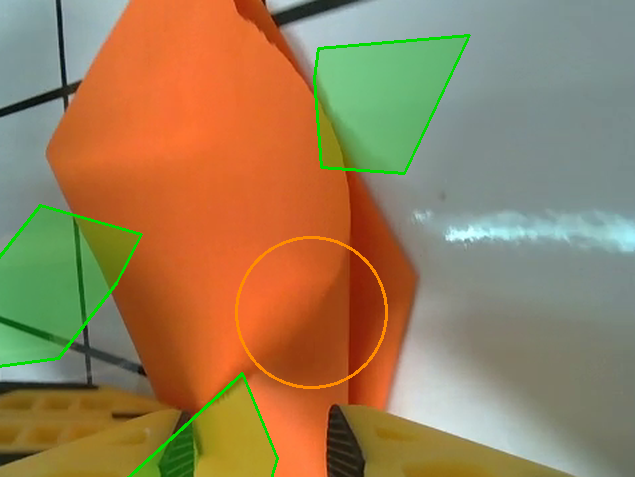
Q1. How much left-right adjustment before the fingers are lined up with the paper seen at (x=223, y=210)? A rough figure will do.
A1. left 9 mm

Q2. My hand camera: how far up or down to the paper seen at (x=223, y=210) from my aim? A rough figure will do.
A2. up 17 mm

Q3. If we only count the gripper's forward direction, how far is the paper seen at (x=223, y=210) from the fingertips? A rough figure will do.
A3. about 61 mm

